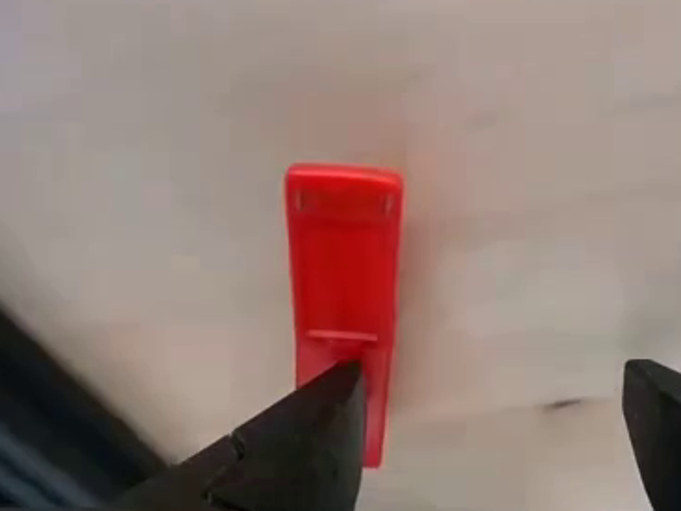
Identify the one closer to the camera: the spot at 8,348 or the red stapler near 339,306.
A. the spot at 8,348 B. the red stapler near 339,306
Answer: B
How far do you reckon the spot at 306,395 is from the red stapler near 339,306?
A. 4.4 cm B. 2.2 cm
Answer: B
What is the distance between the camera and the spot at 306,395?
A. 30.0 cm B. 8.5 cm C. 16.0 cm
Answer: B
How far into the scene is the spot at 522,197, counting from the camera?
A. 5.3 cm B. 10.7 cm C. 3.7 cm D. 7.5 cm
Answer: B
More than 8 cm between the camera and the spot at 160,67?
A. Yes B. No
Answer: A
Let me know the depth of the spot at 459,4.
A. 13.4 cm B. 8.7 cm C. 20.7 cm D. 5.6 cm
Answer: B
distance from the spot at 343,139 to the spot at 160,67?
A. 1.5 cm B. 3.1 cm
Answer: B
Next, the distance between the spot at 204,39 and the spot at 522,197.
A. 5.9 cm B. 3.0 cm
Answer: A
